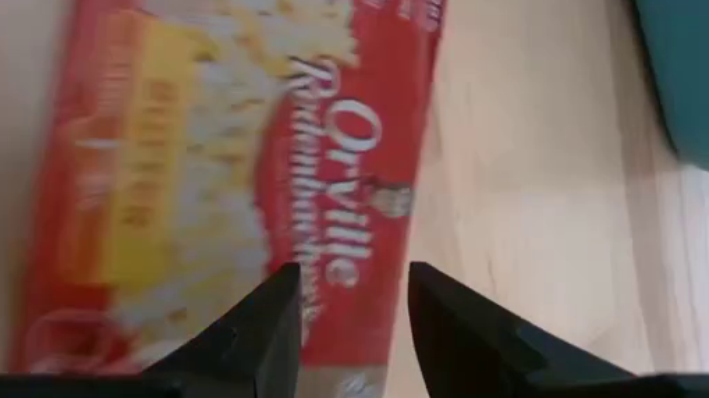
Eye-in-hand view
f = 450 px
The distance between the lens and the loose bag at (x=236, y=157) is 0.11 m.
Of pixel (x=2, y=10) and pixel (x=365, y=164), the camera is closer to pixel (x=2, y=10).
The image puts pixel (x=429, y=283) at a depth of 0.09 m.
Of pixel (x=704, y=304) and pixel (x=369, y=80), nearest the camera position is pixel (x=369, y=80).
The vector from the loose bag at (x=236, y=157) to pixel (x=704, y=304) has a length of 0.30 m.
distance from pixel (x=458, y=242) to pixel (x=429, y=283) is roughly 0.08 m
Along the camera's viewing axis, pixel (x=458, y=242) is 0.17 m out.
